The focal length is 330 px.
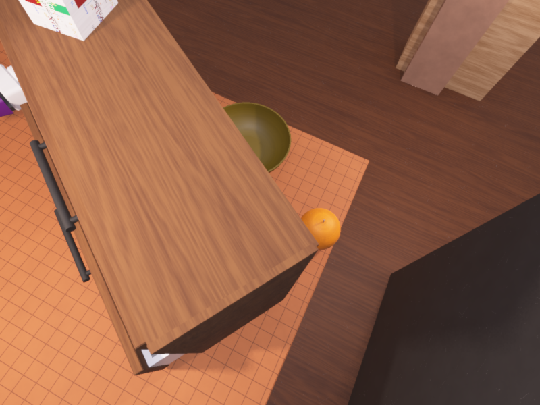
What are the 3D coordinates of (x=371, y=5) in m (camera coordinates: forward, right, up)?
(1.902, 0.586, 1.139)

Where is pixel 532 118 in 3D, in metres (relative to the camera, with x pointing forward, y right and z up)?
(1.622, 1.291, 0.414)

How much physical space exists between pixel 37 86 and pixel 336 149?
56.1cm

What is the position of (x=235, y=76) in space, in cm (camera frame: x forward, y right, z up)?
(161.3, -17.0, 61.6)

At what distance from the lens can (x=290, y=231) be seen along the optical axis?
0.311 meters

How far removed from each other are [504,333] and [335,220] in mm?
327

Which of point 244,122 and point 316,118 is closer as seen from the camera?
point 244,122

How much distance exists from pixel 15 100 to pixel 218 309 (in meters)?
0.563

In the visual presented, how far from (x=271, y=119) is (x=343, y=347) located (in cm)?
83.5

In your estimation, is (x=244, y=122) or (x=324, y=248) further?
(x=244, y=122)

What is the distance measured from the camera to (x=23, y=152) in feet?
2.279

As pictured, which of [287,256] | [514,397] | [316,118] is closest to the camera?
[287,256]

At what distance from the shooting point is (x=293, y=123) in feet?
4.978

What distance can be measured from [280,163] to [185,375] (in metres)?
0.417

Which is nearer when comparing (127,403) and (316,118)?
(127,403)

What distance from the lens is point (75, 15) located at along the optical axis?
1.211 feet

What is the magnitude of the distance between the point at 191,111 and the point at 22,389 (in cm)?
52.5

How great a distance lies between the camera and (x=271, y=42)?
1724 mm

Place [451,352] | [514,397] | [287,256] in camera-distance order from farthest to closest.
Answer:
[451,352], [514,397], [287,256]

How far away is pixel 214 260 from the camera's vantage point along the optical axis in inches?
11.63

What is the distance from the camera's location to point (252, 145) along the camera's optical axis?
734 mm

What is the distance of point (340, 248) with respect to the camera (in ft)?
4.214

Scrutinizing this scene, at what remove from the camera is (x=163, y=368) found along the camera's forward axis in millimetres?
537
